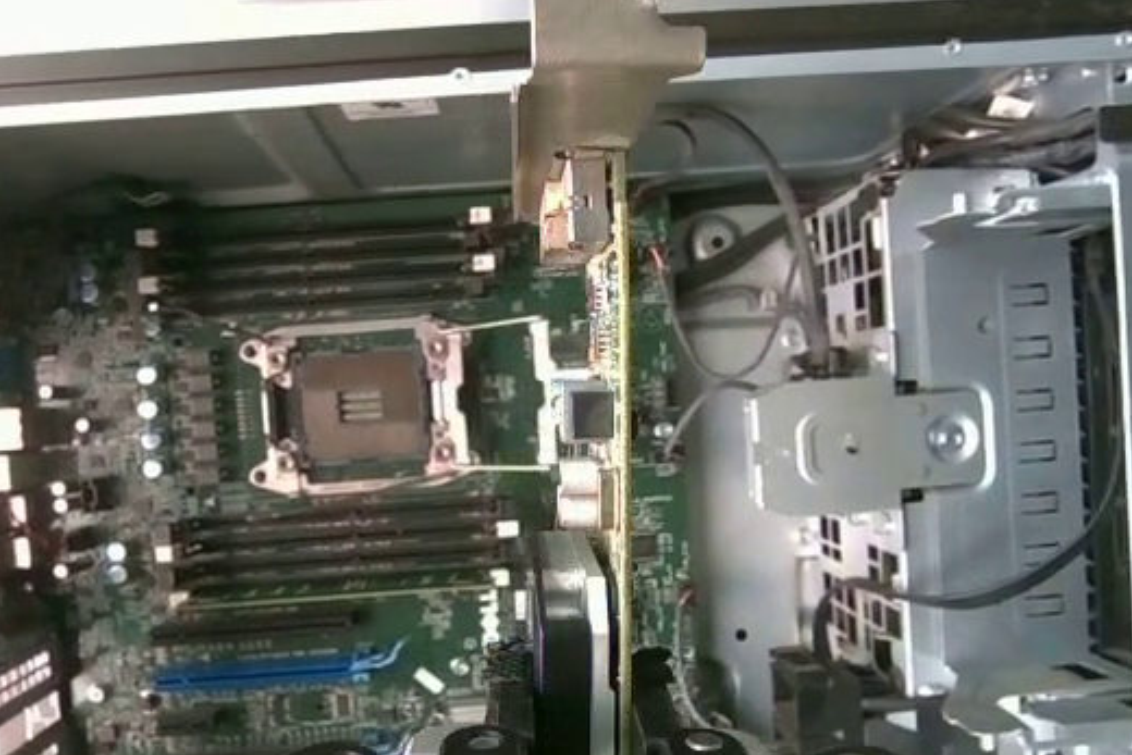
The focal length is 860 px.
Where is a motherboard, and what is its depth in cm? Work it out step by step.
Position in the image: (327, 414)
Edges: (50, 526), (680, 483)
Span in the image = √((680 - 50)² + (526 - 483)²) = 631 px
True span ≈ 28.1 cm
Distance = focal length × true span / span in the image = 860 × 28.1 / 631 = 38.3 cm
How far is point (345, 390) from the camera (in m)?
0.38
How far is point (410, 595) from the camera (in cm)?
38.6
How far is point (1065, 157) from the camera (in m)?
0.28
